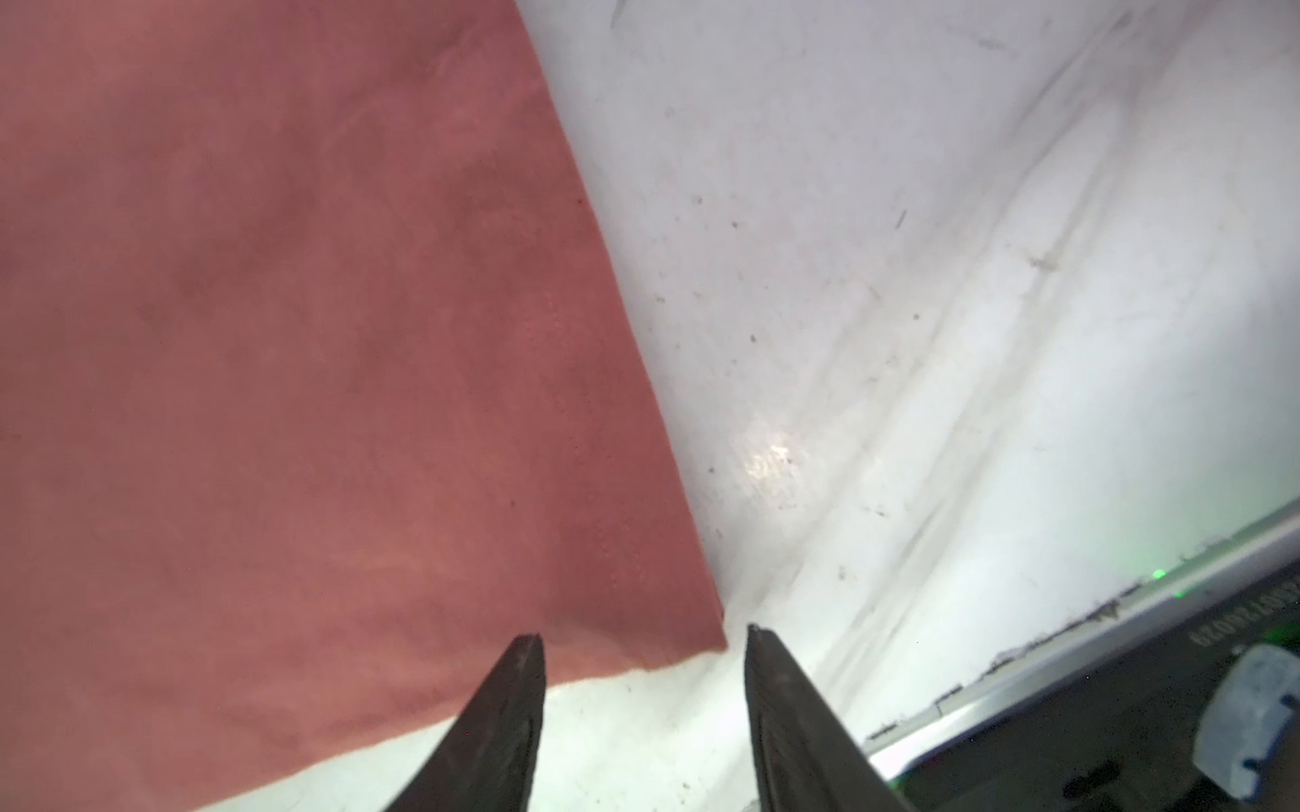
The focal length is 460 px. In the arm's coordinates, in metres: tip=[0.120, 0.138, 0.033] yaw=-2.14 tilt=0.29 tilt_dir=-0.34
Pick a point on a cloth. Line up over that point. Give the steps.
Cloth: pixel (336, 458)
Where the gripper would land: (644, 591)
Gap right in the picture ~ -0.074 m
Gap up in the picture ~ 0.032 m
Picture right, in the arm's axes = (cos(yaw), sin(yaw)) = (cos(-2.14), sin(-2.14)) = (-0.539, -0.842)
Picture up, in the arm's axes = (-sin(yaw), cos(yaw)) = (0.842, -0.539)
Move = gap right * picture right + gap up * picture up = -0.074 * (-0.539, -0.842) + 0.032 * (0.842, -0.539) = (0.067, 0.045) m
New position = tip + move = (0.120, 0.138) + (0.067, 0.045) = (0.187, 0.183) m
Length of the move = sqrt(0.067**2 + 0.045**2) = 0.081 m
Lined up before moving (within 0.02 m)? 0.081 >= 0.02, so no
